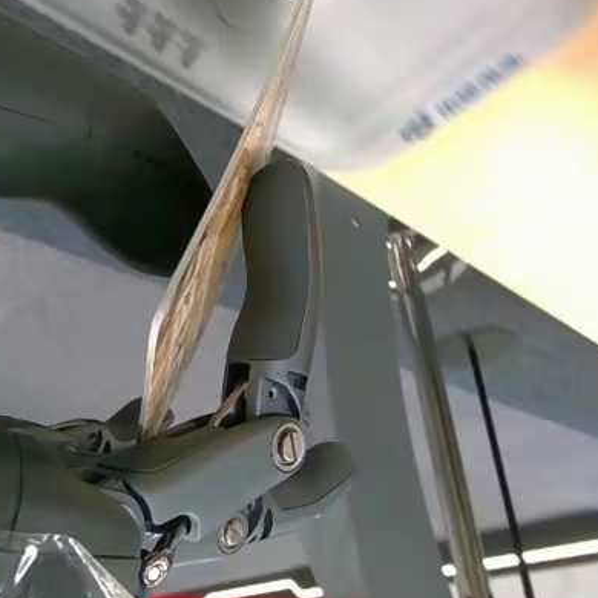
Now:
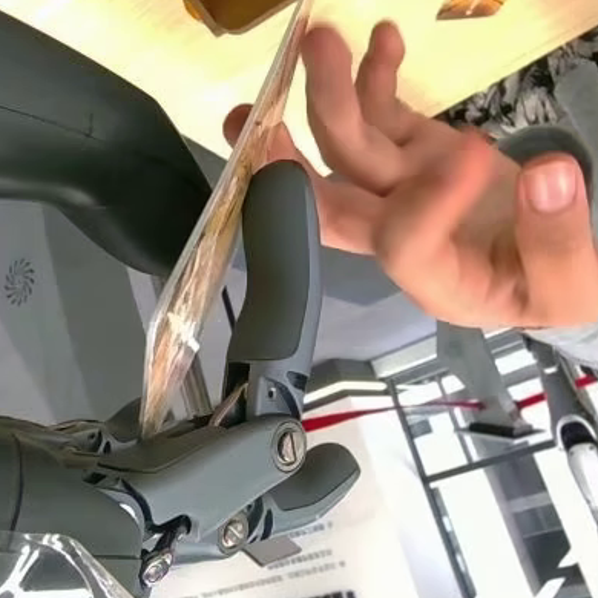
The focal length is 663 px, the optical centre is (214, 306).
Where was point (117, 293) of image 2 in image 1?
[397, 447]
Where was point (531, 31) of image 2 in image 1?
out of view
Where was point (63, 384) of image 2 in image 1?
[333, 548]
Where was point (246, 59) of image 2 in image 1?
out of view
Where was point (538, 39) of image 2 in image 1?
out of view
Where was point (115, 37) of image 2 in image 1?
[592, 258]
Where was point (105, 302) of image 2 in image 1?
[384, 457]
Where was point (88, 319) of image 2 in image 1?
[366, 476]
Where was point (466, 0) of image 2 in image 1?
out of view
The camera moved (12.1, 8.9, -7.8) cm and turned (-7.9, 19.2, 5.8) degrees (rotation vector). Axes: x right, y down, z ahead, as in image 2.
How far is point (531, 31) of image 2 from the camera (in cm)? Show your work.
Match in image 1: out of view, so can't triangulate
Depth by eye ≈ 55.3 cm
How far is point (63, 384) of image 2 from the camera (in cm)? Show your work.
Match in image 1: (333, 548)
Lens distortion: small
Corrected for the turn = (333, 548) rotated by (7.9, -19.2, -5.8) degrees = (127, 445)
Shift in x = 127 - 63 = 64 px
Pixels from centre = 127 - 214 = -87 px
Depth = (focal length * move right - pixels from centre * move ahead) / shift = (663 * 12.1 - (-87) * (-7.8)) / 64 = (8022.3 - 678.6) / 64 = 7343.7 / 64 = 114.7 cm
